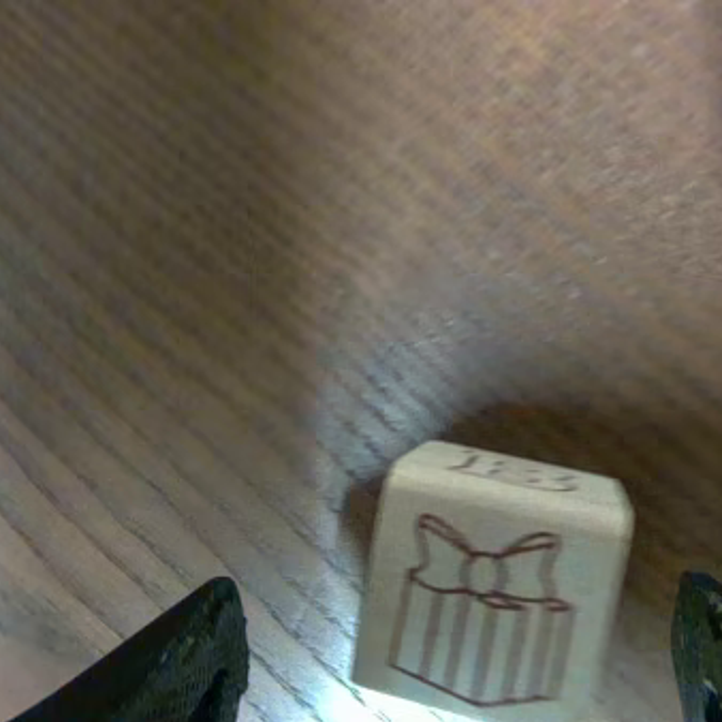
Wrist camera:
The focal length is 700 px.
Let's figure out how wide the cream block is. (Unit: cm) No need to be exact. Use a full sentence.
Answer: To fit around the cream block, the fingers should spread 3 cm.
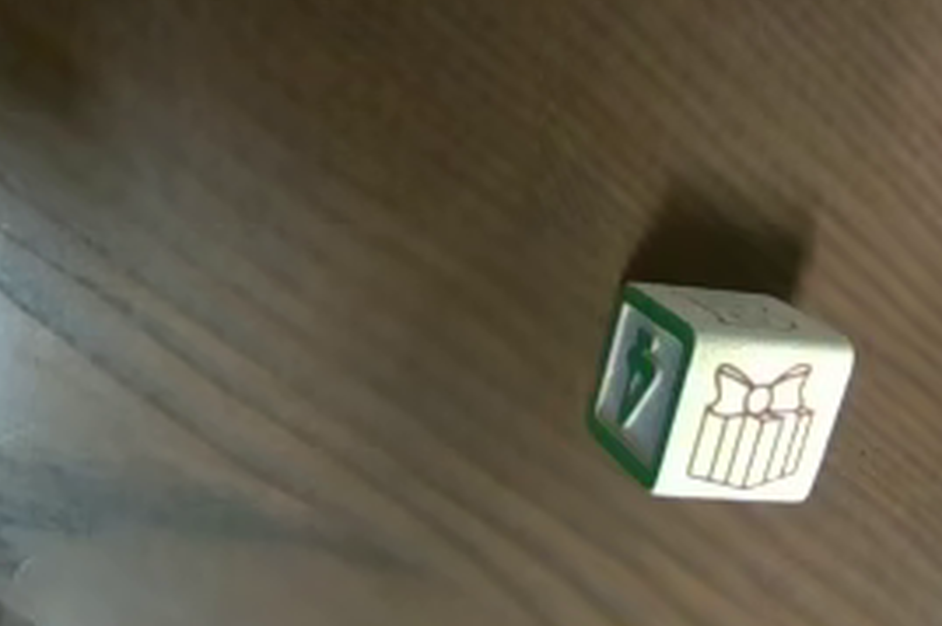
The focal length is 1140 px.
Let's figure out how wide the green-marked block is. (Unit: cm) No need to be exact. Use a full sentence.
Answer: To fit around the green-marked block, the fingers should spread 4 cm.
